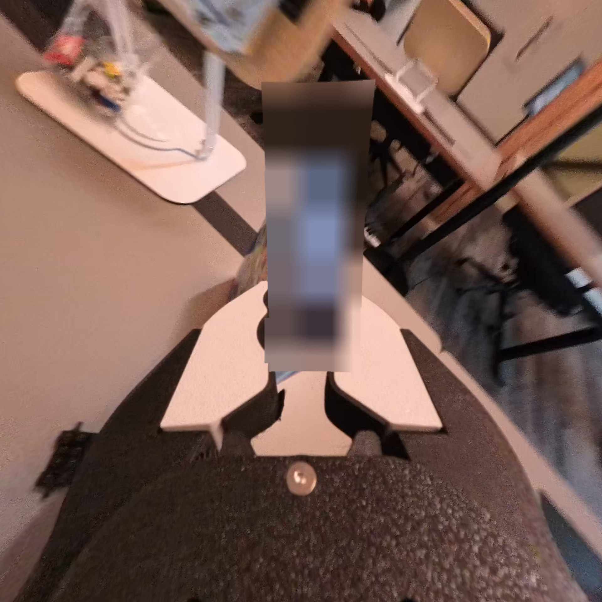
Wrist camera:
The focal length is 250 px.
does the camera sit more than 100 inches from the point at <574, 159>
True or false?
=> true
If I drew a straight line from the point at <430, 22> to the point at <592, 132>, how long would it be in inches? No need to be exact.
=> 190 inches
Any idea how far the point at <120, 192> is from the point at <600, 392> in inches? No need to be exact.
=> 157 inches
